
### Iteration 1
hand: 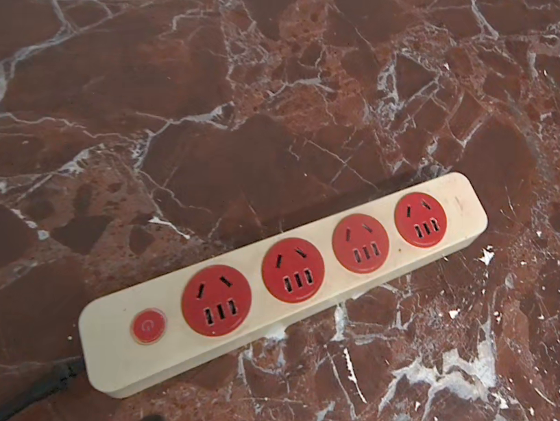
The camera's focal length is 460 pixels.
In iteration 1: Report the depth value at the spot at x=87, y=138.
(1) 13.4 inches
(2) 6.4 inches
1
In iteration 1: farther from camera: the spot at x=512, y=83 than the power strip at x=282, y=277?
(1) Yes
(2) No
1

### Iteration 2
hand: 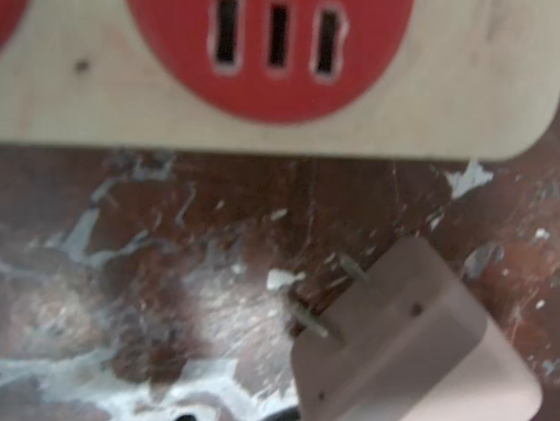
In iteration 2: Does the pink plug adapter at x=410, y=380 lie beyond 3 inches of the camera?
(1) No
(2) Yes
2
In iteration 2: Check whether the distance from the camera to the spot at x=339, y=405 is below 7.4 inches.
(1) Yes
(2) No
1
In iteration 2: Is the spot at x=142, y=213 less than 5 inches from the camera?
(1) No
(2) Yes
2
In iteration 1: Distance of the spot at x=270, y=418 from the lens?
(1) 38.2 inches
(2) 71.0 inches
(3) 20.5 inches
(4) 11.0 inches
4
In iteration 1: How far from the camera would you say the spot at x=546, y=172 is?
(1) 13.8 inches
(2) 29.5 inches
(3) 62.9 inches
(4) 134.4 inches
1
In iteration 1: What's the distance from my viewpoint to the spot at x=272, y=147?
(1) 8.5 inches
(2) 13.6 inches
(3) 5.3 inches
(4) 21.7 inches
2
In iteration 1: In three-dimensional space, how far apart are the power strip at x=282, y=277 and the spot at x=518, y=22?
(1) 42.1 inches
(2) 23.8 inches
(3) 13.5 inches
3
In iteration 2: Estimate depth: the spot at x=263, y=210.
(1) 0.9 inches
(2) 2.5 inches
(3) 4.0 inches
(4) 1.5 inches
3
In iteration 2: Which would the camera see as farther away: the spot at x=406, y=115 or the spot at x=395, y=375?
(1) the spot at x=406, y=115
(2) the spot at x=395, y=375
2
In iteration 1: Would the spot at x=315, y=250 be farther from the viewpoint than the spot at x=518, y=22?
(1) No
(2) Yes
1
